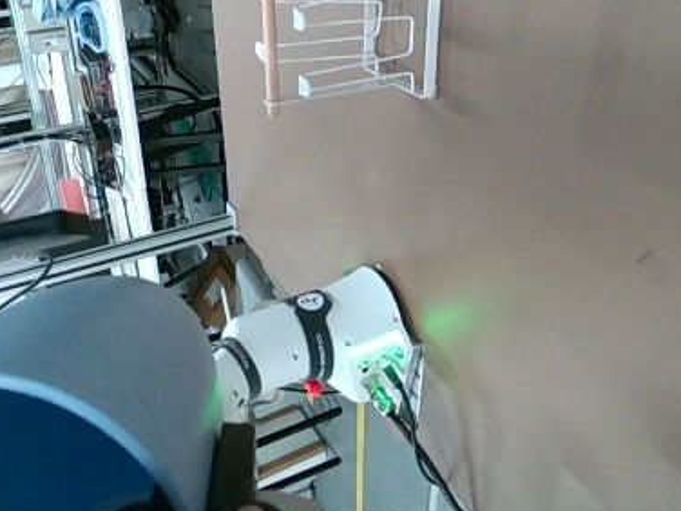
Measured from the camera, the spot at pixel x=67, y=477 is 185 mm away.
Measured from the camera, the spot at pixel x=227, y=42 is 1428 mm away.
Measured from the camera, the spot at pixel x=75, y=298 is 158 mm away.
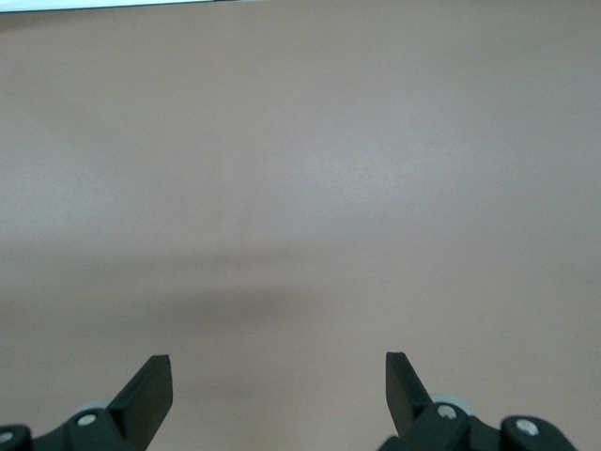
Measured from the camera, the spot at pixel x=539, y=276 is 611 mm away.
Measured from the camera, the spot at pixel x=45, y=211 is 628 mm away.
Measured from the camera, the spot at pixel x=243, y=378 is 636 mm away.
